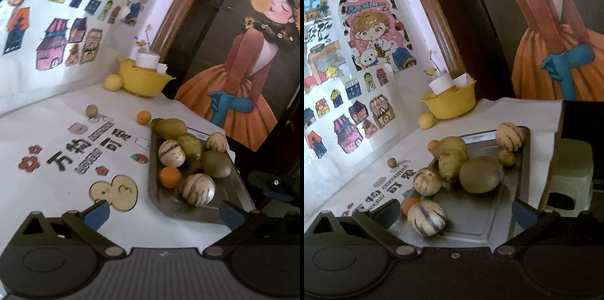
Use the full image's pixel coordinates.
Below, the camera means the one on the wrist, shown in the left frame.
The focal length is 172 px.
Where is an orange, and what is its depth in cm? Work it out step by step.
Position in the image: (170, 177)
Opposite edges: (166, 188), (173, 167)
Apparent size = sqrt((173 - 166)^2 + (188 - 167)^2) = 22 px
Real size: about 3.3 cm
Depth = focal length * real size / apparent size = 172 * 3.3 / 22 = 25.8 cm
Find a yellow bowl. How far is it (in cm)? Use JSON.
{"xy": [143, 81], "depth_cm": 51.3}
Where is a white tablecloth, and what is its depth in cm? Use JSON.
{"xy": [47, 143], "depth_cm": 22.0}
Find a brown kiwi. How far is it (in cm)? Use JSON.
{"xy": [215, 164], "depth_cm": 31.5}
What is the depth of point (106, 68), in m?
0.505
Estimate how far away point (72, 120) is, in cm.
29.6
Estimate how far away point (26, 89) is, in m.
0.224
